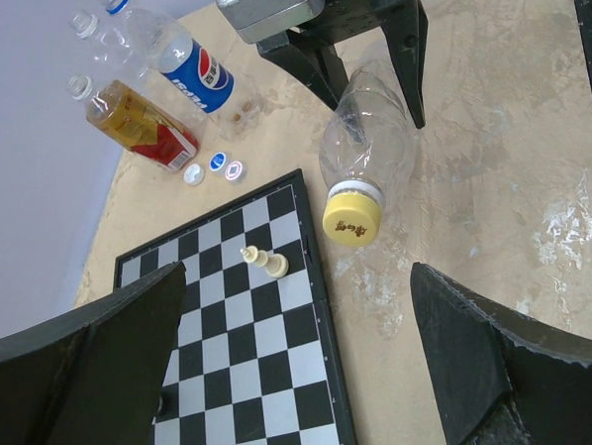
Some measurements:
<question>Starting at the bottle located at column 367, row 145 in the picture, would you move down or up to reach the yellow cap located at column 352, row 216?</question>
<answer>Down.</answer>
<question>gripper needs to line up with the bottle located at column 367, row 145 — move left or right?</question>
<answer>Right.</answer>
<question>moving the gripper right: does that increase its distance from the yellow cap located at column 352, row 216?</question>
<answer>No.</answer>
